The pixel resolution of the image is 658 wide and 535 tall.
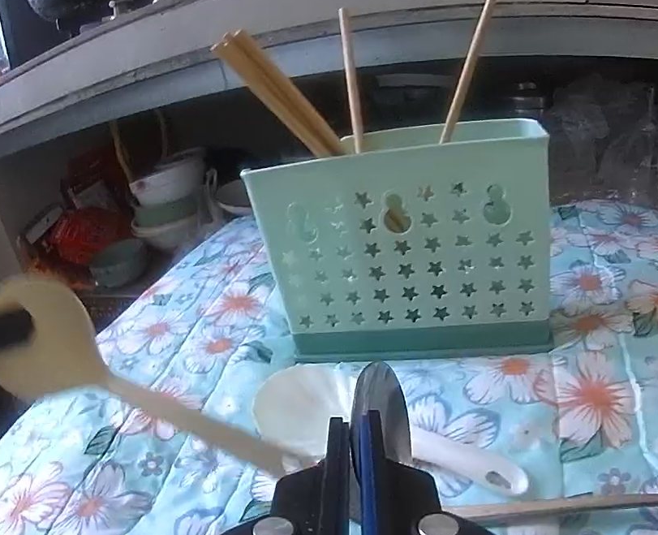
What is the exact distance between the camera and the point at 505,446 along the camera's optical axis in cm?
23.7

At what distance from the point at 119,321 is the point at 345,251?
0.838 feet

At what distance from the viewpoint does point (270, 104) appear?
27.0 centimetres

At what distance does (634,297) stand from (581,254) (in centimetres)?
8.2

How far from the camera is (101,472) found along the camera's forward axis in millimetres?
271

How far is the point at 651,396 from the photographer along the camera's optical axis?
241mm

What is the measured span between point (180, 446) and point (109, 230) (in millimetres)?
769

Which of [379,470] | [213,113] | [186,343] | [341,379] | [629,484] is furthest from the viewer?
[213,113]

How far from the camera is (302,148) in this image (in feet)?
3.079

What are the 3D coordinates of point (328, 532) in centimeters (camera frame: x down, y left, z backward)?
(4.6, 0.0, -7.8)

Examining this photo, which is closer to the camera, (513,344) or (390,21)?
(513,344)

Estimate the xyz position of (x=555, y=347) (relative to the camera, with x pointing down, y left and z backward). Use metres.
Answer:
(0.050, -0.146, -0.296)

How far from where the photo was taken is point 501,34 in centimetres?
40.3

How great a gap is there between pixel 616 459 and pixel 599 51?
1.185 ft

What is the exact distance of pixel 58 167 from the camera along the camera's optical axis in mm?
928

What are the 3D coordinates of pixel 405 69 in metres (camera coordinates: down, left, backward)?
(-0.348, -0.129, -0.819)

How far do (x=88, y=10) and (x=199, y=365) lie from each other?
69.0 centimetres

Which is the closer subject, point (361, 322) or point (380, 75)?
point (361, 322)

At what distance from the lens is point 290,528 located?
75 millimetres

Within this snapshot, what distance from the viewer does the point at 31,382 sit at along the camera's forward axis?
0.204 metres

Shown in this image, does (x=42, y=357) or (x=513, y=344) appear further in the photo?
(x=513, y=344)

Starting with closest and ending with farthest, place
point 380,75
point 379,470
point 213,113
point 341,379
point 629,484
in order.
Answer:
1. point 379,470
2. point 629,484
3. point 341,379
4. point 380,75
5. point 213,113

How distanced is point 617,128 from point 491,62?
12.44 inches
